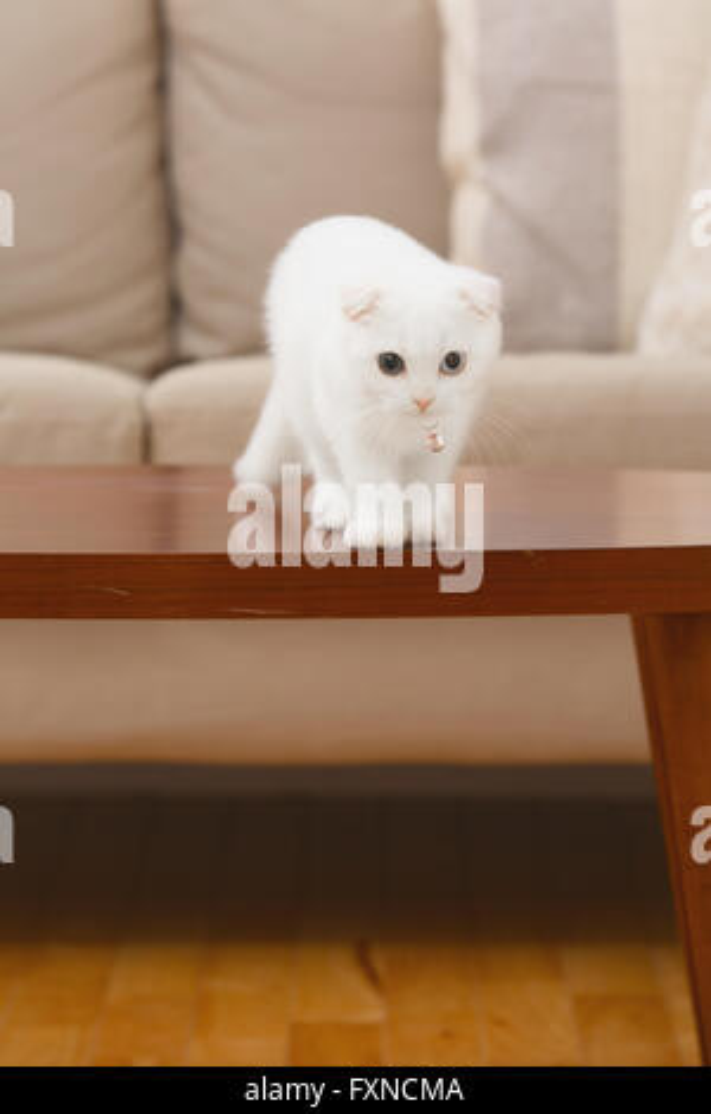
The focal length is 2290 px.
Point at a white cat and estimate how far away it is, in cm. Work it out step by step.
Location: (370, 368)
Edges: (347, 541), (392, 228)
Apparent span = √((392 − 347)² + (541 − 228)²) = 316 px
Physical span ≈ 19.0 cm
Depth = focal length × physical span ÷ apparent span = 2290 × 19.0 ÷ 316 = 137.7 cm
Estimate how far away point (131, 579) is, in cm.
135.3
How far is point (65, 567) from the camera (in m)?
1.35
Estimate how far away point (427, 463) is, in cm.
141.3
